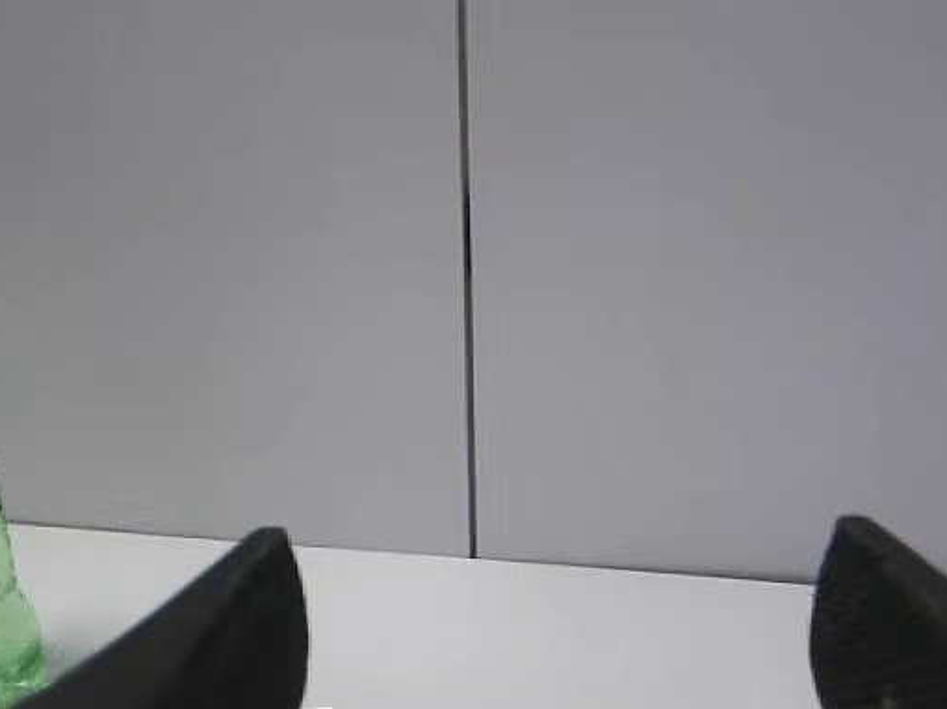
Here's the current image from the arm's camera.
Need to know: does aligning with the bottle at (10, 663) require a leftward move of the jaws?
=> Yes
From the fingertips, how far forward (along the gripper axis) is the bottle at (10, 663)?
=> About 10.2 inches, forward only.
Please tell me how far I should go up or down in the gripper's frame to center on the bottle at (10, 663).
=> Move 8.6 inches down.
